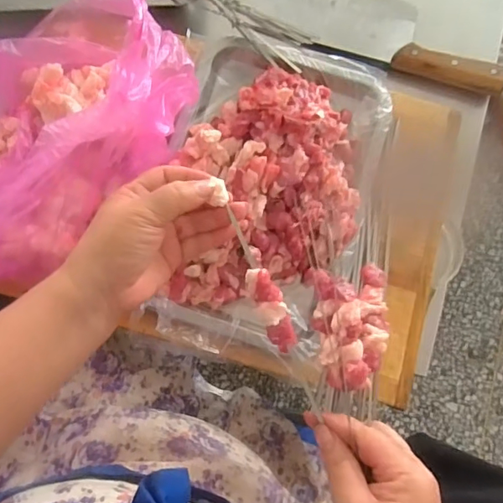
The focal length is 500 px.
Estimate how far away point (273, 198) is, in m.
0.463
